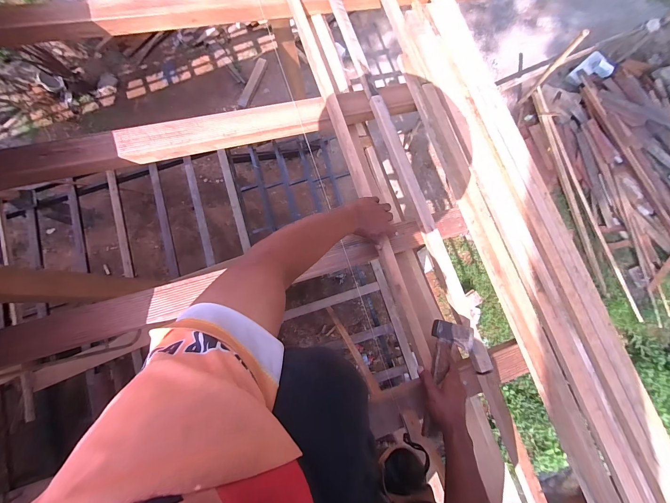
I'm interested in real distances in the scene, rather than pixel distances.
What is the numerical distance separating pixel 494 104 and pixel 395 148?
0.359 m

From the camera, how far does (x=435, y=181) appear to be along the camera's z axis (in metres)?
0.812

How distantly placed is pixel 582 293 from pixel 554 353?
7.19 inches

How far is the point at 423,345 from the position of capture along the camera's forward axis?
634mm

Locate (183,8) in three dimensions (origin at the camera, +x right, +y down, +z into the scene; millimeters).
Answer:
(-445, -713, 849)

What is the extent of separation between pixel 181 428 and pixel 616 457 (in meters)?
0.986

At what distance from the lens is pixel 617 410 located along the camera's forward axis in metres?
0.706

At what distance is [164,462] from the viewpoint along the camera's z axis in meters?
0.146

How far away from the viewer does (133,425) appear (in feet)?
0.522

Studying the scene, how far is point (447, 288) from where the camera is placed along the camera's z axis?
704 millimetres

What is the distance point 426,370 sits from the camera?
615 mm

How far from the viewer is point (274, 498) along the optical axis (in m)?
0.167

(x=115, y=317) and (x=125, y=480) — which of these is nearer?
(x=125, y=480)

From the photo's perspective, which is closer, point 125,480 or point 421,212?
point 125,480

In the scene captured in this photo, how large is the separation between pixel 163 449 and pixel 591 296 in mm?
979

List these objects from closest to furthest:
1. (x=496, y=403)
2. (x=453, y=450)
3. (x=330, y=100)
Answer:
(x=453, y=450), (x=496, y=403), (x=330, y=100)

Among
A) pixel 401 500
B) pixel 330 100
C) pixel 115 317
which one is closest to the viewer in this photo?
pixel 401 500

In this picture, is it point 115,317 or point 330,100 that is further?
point 330,100

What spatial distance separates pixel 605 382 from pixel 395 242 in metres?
0.622

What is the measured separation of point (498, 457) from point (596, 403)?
27.1 cm

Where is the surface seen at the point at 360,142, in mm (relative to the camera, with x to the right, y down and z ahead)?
(74, -313, 834)

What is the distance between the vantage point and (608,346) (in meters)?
0.736

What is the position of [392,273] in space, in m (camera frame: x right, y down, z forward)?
(0.131, 0.051, 0.662)
